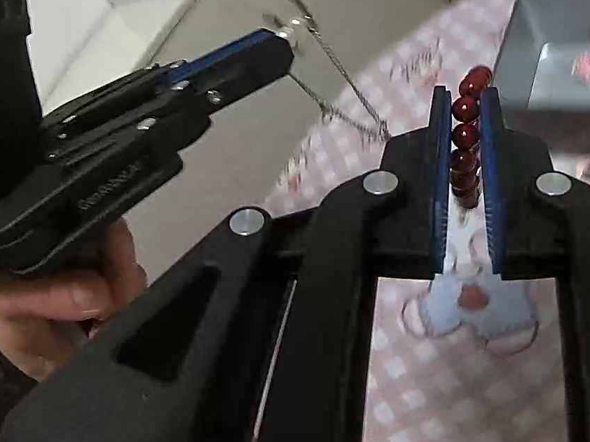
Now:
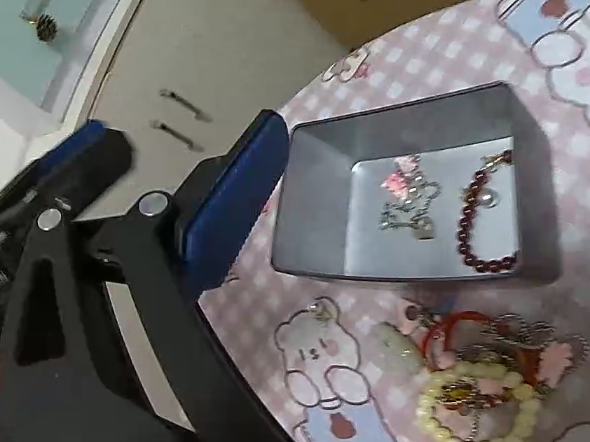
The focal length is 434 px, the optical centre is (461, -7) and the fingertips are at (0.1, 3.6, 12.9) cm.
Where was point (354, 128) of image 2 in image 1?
[563, 10]
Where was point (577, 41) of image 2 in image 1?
out of view
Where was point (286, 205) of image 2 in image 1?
[507, 47]
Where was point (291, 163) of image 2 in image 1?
[513, 21]
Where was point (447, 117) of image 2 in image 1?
out of view
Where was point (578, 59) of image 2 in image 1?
out of view
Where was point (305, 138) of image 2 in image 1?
[526, 5]
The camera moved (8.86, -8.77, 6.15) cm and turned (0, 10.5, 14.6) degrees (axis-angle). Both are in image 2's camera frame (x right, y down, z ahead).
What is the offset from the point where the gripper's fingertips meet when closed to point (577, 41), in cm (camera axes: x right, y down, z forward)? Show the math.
Match in image 1: out of view, so can't triangulate
Estimated depth ≈ 27.3 cm
Right of the camera ≈ 7.5 cm
Down from the camera ≈ 3.1 cm
From the fingertips = (right, down, depth) - fingertips = (7.5, 3.1, 27.3) - (0.1, 3.6, 12.9) = (7.4, -0.5, 14.4) cm
Would the fingertips close on that exact spot? no
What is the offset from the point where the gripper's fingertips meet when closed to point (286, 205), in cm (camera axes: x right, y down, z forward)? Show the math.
Match in image 1: (507, 47)
Lens distortion: too large to triangulate
Estimated depth ≈ 21.6 cm
Right of the camera ≈ -10.2 cm
Down from the camera ≈ 12.4 cm
From the fingertips = (right, down, depth) - fingertips = (-10.2, 12.4, 21.6) - (0.1, 3.6, 12.9) = (-10.3, 8.8, 8.7) cm
Would the fingertips close on that exact spot? no
